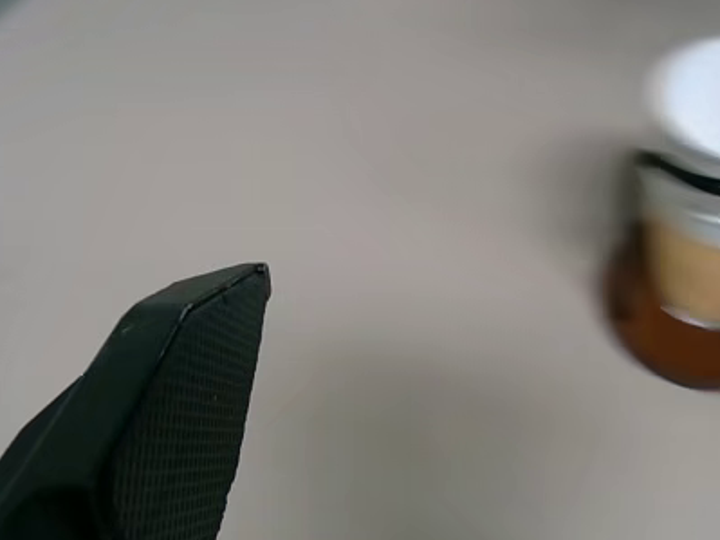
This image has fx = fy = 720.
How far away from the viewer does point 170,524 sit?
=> ~2.8 inches
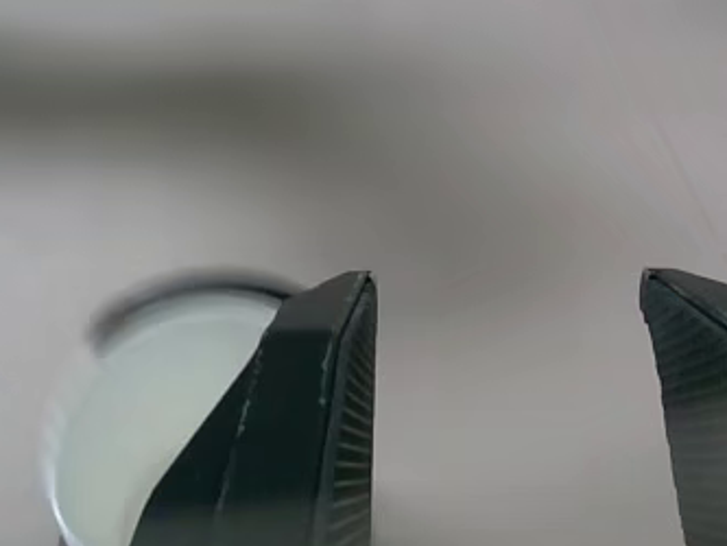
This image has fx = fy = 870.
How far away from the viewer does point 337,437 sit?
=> ~2.7 inches
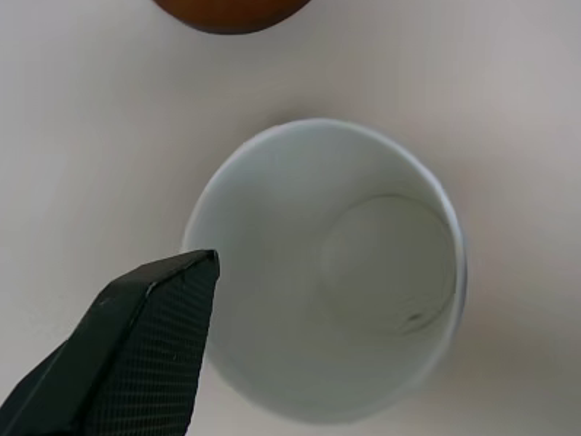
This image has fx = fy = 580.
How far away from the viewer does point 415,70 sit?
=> ~8.9 inches
